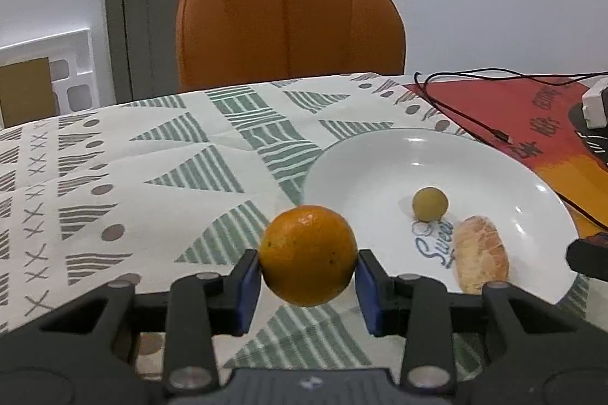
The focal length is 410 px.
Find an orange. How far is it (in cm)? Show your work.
Position in the image: (310, 245)
Endpoints: (308, 205), (308, 305)
Size in pixels = 305 - 205 = 100 px
True size: about 3.6 cm
Distance = focal length * true size / size in pixels = 410 * 3.6 / 100 = 14.8 cm
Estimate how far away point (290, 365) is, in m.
0.202
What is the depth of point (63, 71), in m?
1.383
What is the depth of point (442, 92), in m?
0.556
